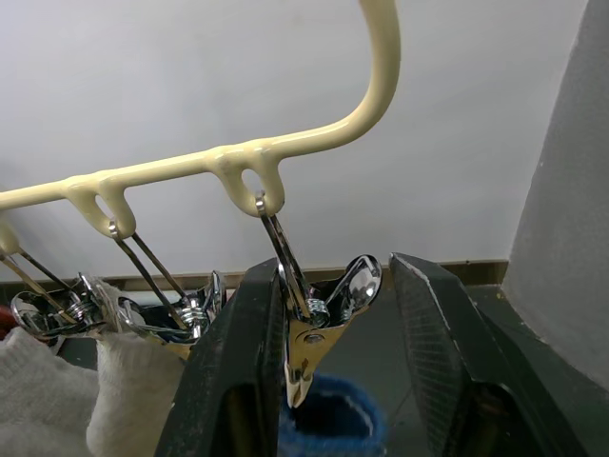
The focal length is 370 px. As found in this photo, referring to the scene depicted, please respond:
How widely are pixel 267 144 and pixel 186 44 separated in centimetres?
72.0

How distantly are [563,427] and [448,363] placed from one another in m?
0.02

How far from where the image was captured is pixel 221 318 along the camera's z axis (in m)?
0.07

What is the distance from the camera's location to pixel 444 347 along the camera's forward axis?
6.7cm

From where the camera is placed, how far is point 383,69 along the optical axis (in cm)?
7.6

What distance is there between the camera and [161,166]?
10.3 cm

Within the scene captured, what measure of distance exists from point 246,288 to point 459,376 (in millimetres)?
45

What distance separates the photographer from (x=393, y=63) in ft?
0.25

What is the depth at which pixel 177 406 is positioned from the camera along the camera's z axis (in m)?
0.06

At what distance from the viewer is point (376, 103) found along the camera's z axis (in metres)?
0.09

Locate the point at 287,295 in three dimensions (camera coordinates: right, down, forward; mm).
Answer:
(-5, 19, 102)

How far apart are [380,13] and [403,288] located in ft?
0.20

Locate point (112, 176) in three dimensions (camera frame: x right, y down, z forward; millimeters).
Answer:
(-56, -14, 107)

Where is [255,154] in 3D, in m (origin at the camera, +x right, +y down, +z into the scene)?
(-0.013, -0.018, 0.094)

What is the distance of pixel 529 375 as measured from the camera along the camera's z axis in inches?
2.39

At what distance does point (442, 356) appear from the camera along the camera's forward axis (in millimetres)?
68
